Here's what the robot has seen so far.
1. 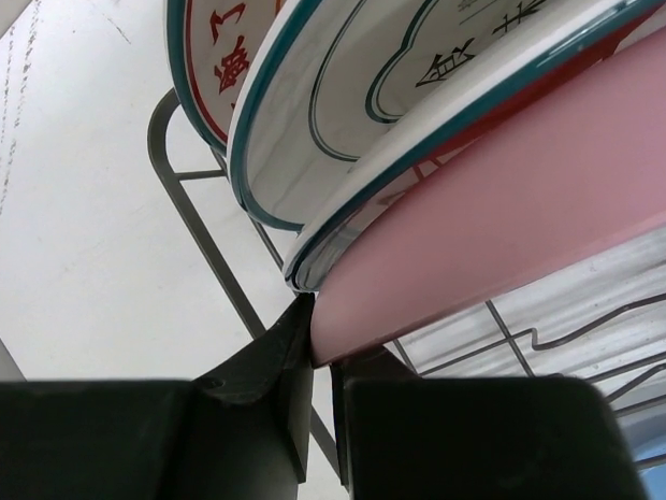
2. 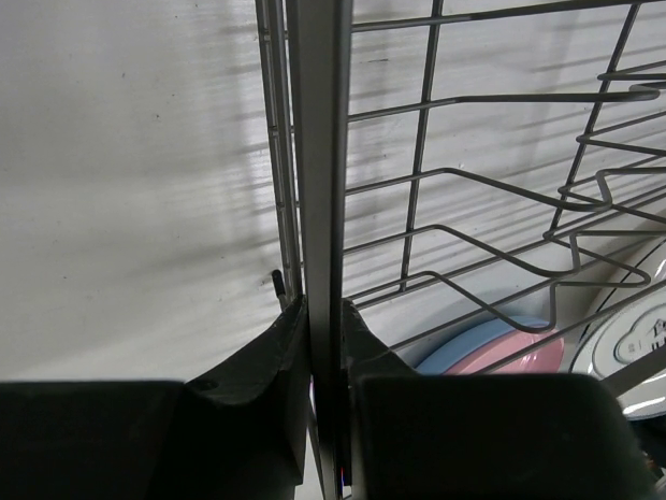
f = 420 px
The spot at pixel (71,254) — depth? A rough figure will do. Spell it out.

Twenty centimetres.

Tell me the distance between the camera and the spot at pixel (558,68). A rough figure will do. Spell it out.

Twenty-five centimetres.

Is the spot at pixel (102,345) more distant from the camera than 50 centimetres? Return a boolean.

False

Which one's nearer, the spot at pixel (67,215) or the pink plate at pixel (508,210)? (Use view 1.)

The pink plate at pixel (508,210).

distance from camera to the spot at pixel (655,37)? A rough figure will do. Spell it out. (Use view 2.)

Twenty-six centimetres.

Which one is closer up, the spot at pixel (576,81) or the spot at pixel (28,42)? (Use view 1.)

The spot at pixel (576,81).

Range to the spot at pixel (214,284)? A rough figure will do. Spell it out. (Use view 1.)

Thirty-two centimetres.

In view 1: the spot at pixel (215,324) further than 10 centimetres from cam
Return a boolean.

True

